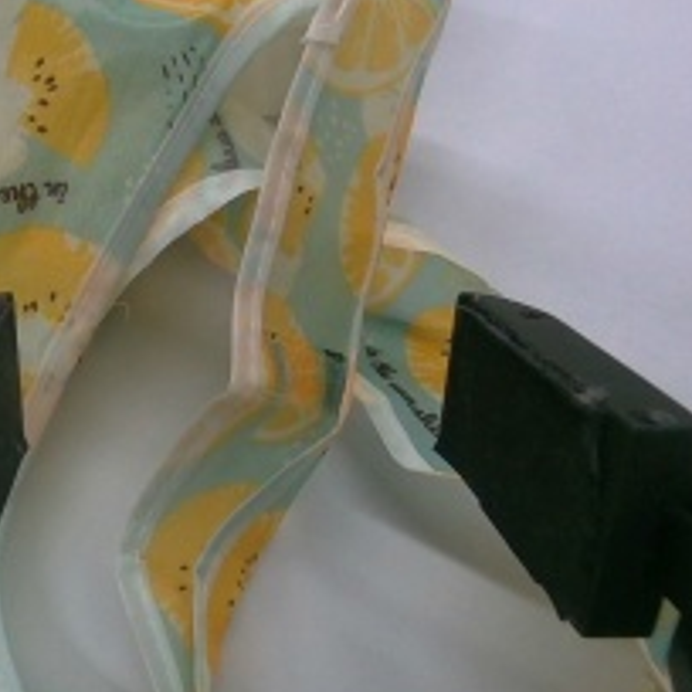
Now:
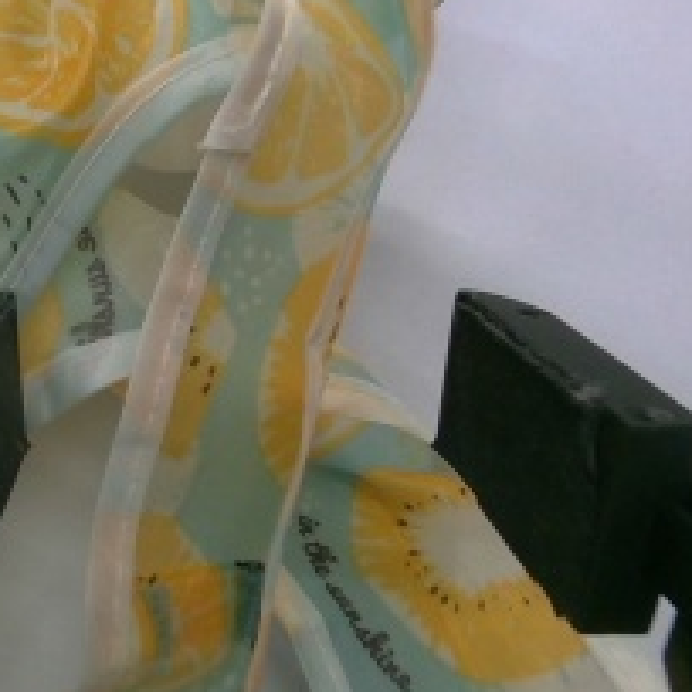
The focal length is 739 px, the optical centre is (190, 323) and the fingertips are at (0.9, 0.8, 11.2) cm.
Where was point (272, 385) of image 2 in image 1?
[348, 221]
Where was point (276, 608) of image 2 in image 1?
[355, 392]
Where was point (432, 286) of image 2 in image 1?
[459, 194]
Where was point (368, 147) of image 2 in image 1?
[412, 55]
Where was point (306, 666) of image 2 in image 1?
[379, 426]
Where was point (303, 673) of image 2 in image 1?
[377, 430]
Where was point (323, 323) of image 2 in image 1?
[382, 181]
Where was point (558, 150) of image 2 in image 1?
[554, 93]
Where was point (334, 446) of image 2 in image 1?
[390, 299]
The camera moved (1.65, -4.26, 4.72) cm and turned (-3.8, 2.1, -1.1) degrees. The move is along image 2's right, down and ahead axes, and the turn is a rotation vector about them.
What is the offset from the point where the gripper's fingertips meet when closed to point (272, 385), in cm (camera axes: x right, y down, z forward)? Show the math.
Match in image 1: (348, 221)
Lens distortion: small
Corrected for the turn = (348, 221) rotated by (3.8, -2.1, 1.1) degrees = (324, 174)
Parallax in y = 174 - 385 = -211 px
Pixels from centre = 174 - 323 = -149 px
Depth = (focal length * move down - pixels from centre * move ahead) / parallax = (739 * (-4.26) - (-149) * 4.72) / (-211) = (-3148.14 - (-703.28)) / (-211) = -2444.86 / (-211) = 11.6 cm
Right of the camera = (x - centre x) * depth / focal length = (272 - 190) * 11.6 / 739 = 1.3 cm
Down from the camera = (y - centre y) * depth / focal length = (385 - 323) * 11.6 / 739 = 1.0 cm
Offset = (right, down, depth) - fingertips = (1.3, 1.0, 11.6) - (0.9, 0.8, 11.2) = (0.4, 0.2, 0.4) cm
Between the fingers? yes
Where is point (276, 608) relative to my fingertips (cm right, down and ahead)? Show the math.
Match in image 1: (355, 392)
Lens distortion: small
Corrected for the turn = (355, 392) rotated by (3.8, -2.1, 1.1) degrees = (325, 345)
Parallax in y = 345 - 608 = -263 px
Pixels from centre = 345 - 323 = 22 px
Depth = (focal length * move down - pixels from centre * move ahead) / parallax = (739 * (-4.26) - 22 * 4.72) / (-263) = (-3148.14 - 103.84) / (-263) = -3251.98 / (-263) = 12.4 cm
Right of the camera = (x - centre x) * depth / focal length = (276 - 190) * 12.4 / 739 = 1.4 cm
Down from the camera = (y - centre y) * depth / focal length = (608 - 323) * 12.4 / 739 = 4.8 cm
Offset = (right, down, depth) - fingertips = (1.4, 4.8, 12.4) - (0.9, 0.8, 11.2) = (0.5, 4.0, 1.2) cm
Between the fingers? no
